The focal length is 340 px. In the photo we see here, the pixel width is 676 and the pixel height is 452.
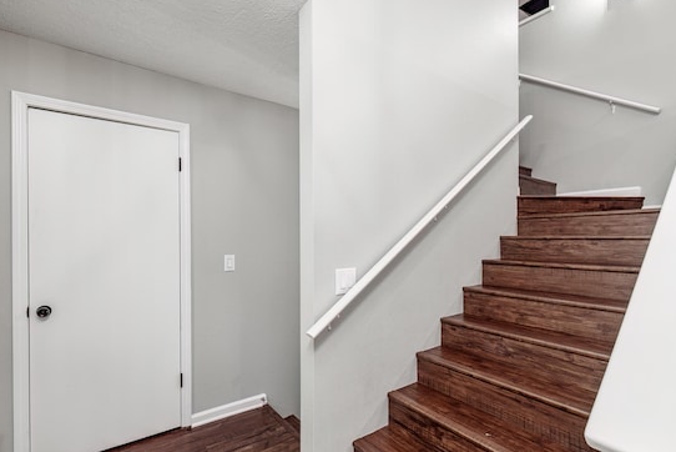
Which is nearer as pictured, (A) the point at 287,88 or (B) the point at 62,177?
(B) the point at 62,177

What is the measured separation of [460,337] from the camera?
1847 mm

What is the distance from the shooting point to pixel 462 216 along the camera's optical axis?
212cm

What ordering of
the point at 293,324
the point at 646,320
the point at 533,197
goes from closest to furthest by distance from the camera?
the point at 646,320 → the point at 533,197 → the point at 293,324

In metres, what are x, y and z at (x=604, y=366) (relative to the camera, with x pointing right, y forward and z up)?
(1.05, 1.30, -0.55)

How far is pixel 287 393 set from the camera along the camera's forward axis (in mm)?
2955

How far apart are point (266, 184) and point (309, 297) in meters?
1.59

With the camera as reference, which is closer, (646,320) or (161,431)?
(646,320)

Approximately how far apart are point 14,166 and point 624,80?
14.5ft

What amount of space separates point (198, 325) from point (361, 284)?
1559mm

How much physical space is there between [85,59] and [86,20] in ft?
1.29

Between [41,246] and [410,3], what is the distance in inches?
98.5

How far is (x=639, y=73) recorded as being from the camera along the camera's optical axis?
9.26ft

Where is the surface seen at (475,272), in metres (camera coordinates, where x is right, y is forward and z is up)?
(0.90, 2.19, -0.31)

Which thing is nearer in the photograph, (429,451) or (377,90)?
(429,451)

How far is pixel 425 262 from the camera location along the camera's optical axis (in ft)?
6.24

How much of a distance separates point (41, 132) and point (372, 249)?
6.64 feet

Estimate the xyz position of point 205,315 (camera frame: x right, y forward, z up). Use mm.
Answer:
(-990, 2541, -671)

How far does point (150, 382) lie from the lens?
230 centimetres

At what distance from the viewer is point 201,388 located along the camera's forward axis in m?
2.48

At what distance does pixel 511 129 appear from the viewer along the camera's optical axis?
249cm

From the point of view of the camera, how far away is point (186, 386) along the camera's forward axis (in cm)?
241

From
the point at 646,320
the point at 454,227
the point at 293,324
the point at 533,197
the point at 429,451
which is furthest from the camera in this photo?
the point at 293,324
